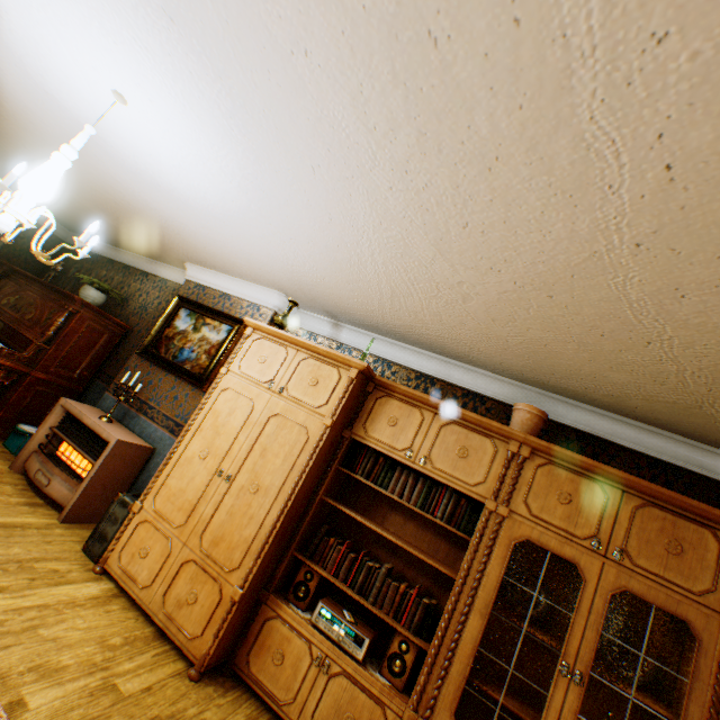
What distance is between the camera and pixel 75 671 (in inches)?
84.0

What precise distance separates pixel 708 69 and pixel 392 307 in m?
2.47

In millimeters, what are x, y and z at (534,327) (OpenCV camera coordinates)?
(1240, -227, 2553)

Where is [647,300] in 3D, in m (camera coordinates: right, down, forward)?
(1.48, -0.30, 1.85)

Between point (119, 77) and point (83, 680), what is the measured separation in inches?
144

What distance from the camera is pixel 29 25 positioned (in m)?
2.22

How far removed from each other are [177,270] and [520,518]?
585 centimetres

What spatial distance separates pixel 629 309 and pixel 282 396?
2.61m

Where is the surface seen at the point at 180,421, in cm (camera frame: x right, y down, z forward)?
(-213, 73, 427)

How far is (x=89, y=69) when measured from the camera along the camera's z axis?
233 centimetres

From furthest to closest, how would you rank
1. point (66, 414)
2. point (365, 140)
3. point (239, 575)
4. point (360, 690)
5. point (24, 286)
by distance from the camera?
1. point (24, 286)
2. point (66, 414)
3. point (239, 575)
4. point (360, 690)
5. point (365, 140)

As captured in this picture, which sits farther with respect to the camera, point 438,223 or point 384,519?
point 384,519

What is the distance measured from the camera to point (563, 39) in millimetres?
1103

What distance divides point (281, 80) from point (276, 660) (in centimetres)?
368

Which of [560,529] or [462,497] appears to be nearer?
[560,529]

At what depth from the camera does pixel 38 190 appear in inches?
86.5

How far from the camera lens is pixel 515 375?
3402 mm

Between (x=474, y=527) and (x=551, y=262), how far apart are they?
1.96 meters

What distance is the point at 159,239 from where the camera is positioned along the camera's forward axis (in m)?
4.93

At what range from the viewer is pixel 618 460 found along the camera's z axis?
311cm

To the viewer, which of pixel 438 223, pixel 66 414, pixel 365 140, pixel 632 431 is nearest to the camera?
pixel 365 140

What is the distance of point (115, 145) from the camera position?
3.11 m
